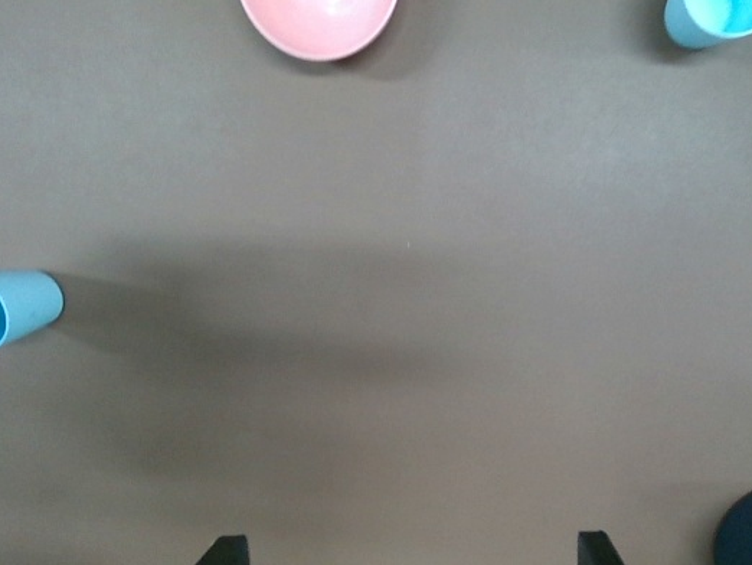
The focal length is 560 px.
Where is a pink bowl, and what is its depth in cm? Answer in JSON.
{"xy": [310, 23], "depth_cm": 47.4}
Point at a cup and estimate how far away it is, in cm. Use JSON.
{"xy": [723, 18], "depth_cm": 46.1}
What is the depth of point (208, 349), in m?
0.578
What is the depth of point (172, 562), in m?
0.654
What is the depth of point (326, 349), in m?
0.568
